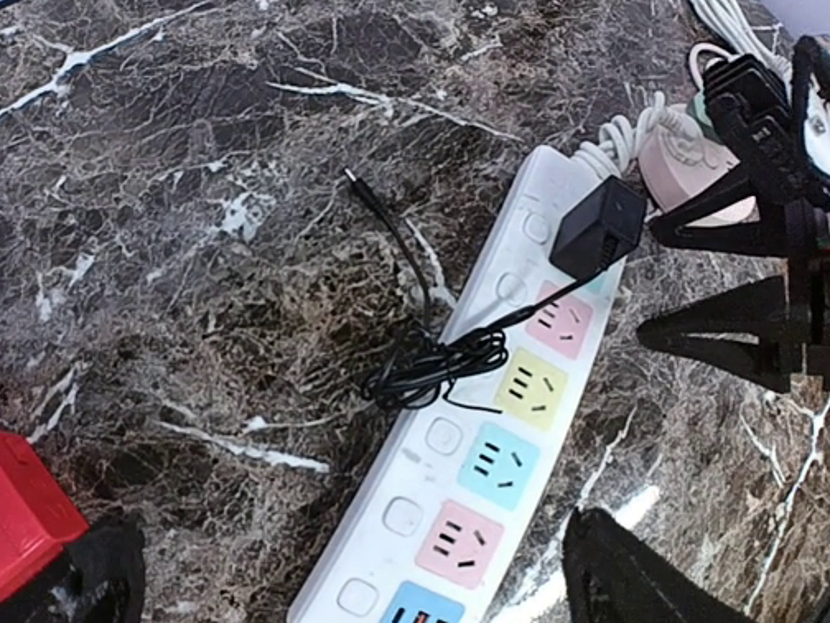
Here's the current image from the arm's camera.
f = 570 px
Prompt: Left or right: which direction should I push the black adapter to close its gap with the photo's centre line?
Response: left

Prompt: Is the pixel column number of the black adapter higher than that of the image's centre column?
Response: yes

